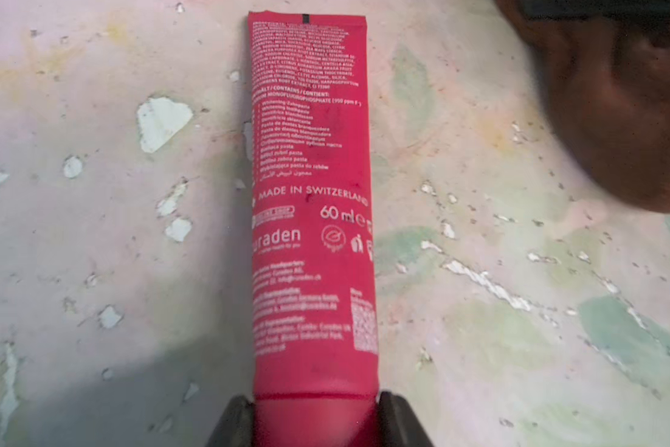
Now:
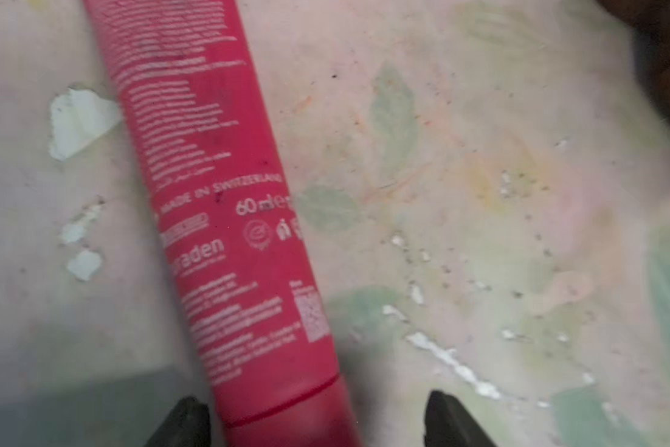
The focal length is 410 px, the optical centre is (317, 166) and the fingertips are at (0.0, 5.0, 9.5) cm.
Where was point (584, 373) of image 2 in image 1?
[607, 285]
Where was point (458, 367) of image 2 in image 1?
[492, 286]
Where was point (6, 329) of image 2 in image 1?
[127, 282]
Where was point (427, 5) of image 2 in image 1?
out of view
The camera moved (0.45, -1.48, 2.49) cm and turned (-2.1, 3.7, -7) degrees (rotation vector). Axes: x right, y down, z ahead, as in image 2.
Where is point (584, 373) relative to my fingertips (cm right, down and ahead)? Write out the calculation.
In image 1: (607, 285)
Lens distortion: small
With the camera's turn undone = (607, 285) rotated by (2.1, -3.7, 7) degrees = (552, 295)
Shift in y = 295 - 373 = -78 px
Pixels from centre = 295 - 166 = 129 px
Depth = (focal length * move down - pixels from centre * move ahead) / shift = (410 * (-1.48) - 129 * 2.49) / (-78) = (-606.8 - 321.21) / (-78) = -928.01 / (-78) = 11.9 cm
Right of the camera ~ 7.8 cm
Down from the camera ~ 5.6 cm
From the fingertips = (right, down, depth) - fingertips = (7.8, 5.6, 11.9) - (0.0, 5.0, 9.5) = (7.8, 0.6, 2.4) cm
Between the fingers? no
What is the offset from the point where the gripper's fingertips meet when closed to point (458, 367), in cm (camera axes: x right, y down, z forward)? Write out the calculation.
In image 1: (492, 286)
Lens distortion: small
With the camera's turn undone = (492, 286) rotated by (2.1, -3.7, 7) degrees = (446, 285)
Shift in y = 285 - 367 = -82 px
Pixels from centre = 285 - 166 = 119 px
Depth = (focal length * move down - pixels from centre * move ahead) / shift = (410 * (-1.48) - 119 * 2.49) / (-82) = (-606.8 - 296.31) / (-82) = -903.11 / (-82) = 11.0 cm
Right of the camera ~ 3.8 cm
Down from the camera ~ 5.0 cm
From the fingertips = (right, down, depth) - fingertips = (3.8, 5.0, 11.0) - (0.0, 5.0, 9.5) = (3.8, 0.0, 1.5) cm
Between the fingers? maybe
